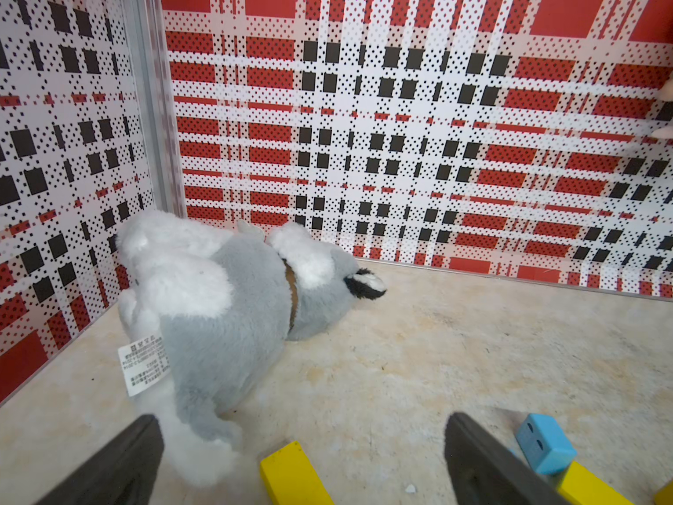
### Rotate this picture by 180°. Which side is the chunky yellow block seen at x=300, y=497 on relative to the yellow brick seen at x=584, y=490, left or right?
right

### Suppose the image were accidentally flipped horizontally. Would the light-blue block seen at x=549, y=451 then show up to the left or right of the chunky yellow block seen at x=300, y=497?
left

### Once the photo is flipped top to bottom, which side of the frame holds the yellow brick seen at x=584, y=490, left or right?
right

